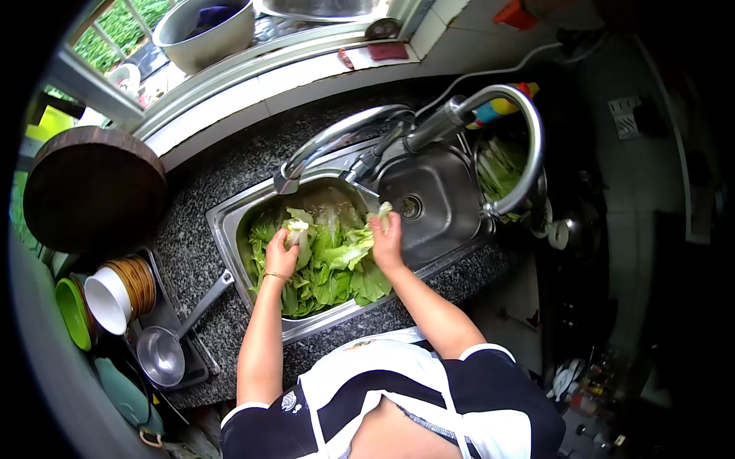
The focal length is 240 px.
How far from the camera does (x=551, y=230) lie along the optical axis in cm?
66.4

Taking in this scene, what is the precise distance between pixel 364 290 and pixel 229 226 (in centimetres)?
35.4

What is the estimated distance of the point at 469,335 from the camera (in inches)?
14.15

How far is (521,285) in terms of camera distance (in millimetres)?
839

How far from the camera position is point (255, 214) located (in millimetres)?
574

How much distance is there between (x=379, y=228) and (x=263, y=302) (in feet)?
0.869

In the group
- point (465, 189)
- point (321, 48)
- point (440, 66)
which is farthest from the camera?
point (465, 189)

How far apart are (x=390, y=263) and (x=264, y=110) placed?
403mm

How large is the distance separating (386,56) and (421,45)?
0.270 ft

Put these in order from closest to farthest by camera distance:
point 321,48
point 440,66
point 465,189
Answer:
point 321,48 < point 440,66 < point 465,189

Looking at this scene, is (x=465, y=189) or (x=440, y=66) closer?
(x=440, y=66)

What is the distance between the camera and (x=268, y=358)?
0.349m

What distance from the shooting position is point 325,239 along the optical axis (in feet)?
2.008

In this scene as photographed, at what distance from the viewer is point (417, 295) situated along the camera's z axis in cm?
42.4

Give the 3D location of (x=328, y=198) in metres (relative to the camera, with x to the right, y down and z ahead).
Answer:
(-0.118, -0.109, 0.634)

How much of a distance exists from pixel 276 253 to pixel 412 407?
35.7cm

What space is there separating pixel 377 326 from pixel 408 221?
365 mm

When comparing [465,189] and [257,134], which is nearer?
[257,134]

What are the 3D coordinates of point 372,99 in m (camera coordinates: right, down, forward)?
(0.000, -0.350, 0.522)

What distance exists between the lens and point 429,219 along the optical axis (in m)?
0.783

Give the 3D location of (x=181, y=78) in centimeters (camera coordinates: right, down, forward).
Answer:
(-45.8, -38.6, 32.2)

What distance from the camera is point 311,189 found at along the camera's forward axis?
24.21 inches
